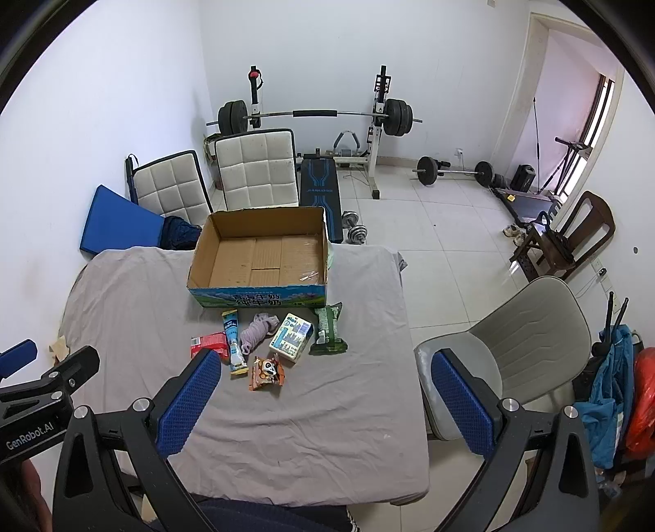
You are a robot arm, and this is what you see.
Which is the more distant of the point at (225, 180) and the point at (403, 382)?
the point at (225, 180)
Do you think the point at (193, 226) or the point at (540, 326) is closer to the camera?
the point at (540, 326)
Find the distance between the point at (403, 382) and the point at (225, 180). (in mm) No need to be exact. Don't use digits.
one thousand two hundred eighty millimetres
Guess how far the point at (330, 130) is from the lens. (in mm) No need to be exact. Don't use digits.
two thousand ninety-four millimetres
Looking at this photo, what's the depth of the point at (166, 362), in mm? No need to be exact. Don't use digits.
five hundred eighty-three millimetres
